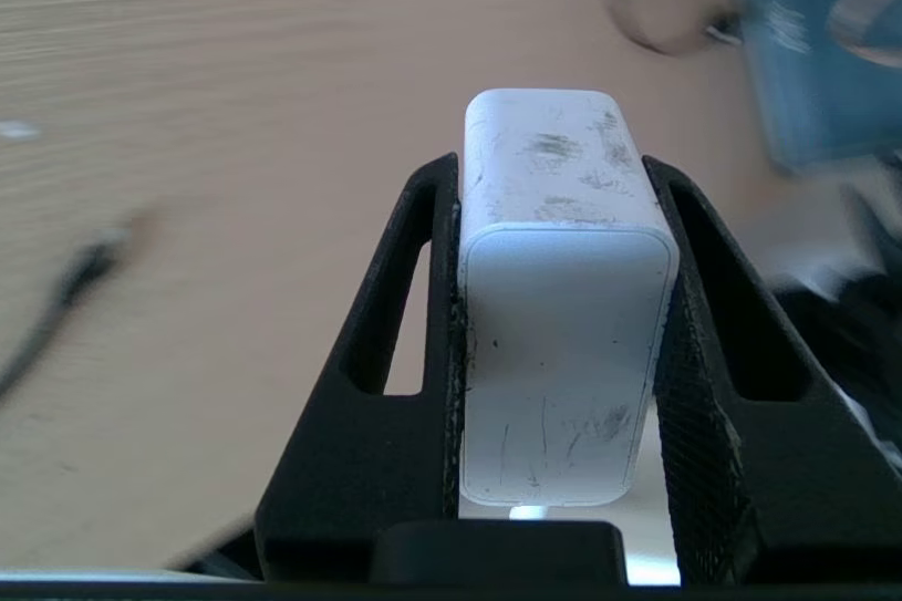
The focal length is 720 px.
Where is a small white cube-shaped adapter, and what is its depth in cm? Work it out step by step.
Position in the image: (566, 324)
Endpoints: (464, 298), (670, 298)
Apparent size = 670 - 464 = 206 px
Real size ≈ 2.9 cm
Distance from the camera = focal length × real size / apparent size = 720 × 2.9 / 206 = 10.1 cm
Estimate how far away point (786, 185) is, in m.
0.831
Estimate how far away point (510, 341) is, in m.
0.106
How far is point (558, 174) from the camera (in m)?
0.108
